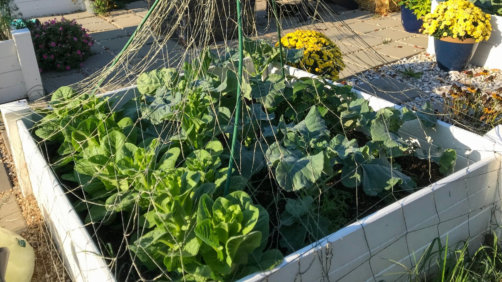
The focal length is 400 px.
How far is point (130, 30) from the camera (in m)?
5.617
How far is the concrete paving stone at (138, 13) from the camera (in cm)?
651.2
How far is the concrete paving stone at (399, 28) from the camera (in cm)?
551.6
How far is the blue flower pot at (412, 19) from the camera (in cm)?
520.7
